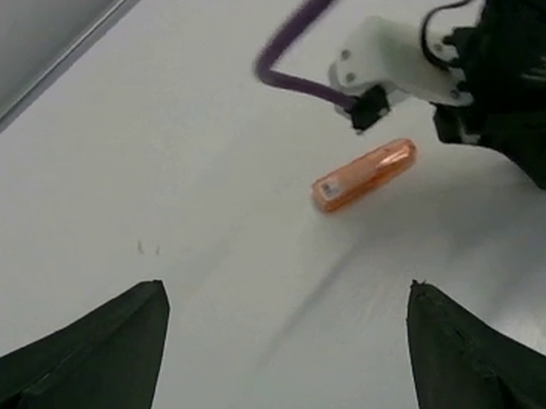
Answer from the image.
the spot at [520, 242] vs the spot at [60, 249] closest: the spot at [520, 242]
Euclidean distance the spot at [60, 249] to the spot at [217, 171]: 0.146 metres
depth at the spot at [109, 242]: 0.500 metres
